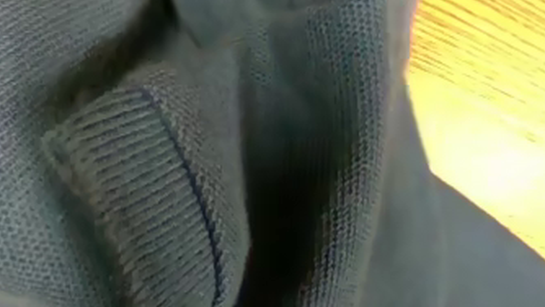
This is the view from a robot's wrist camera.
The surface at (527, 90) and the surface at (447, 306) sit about 9 cm from each other.
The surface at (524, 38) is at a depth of 21 cm.
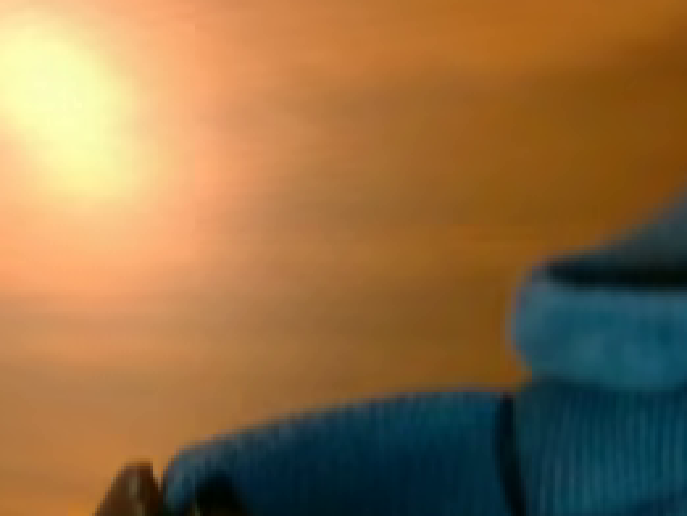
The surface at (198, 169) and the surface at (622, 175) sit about 13 cm from each other.
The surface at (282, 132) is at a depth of 27 cm.
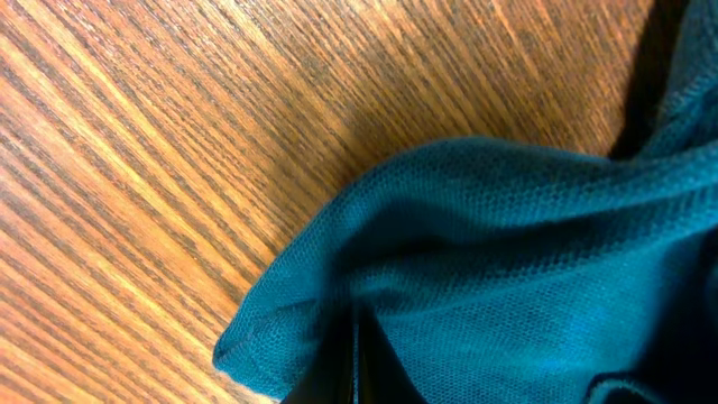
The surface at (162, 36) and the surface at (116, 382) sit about 10 cm from each other.
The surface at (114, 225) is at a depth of 9 cm.
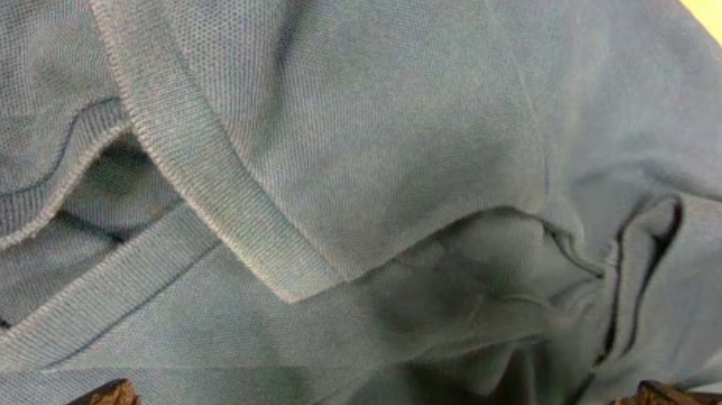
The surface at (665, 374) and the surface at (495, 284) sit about 13 cm from each other.
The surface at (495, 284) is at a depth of 20 cm.
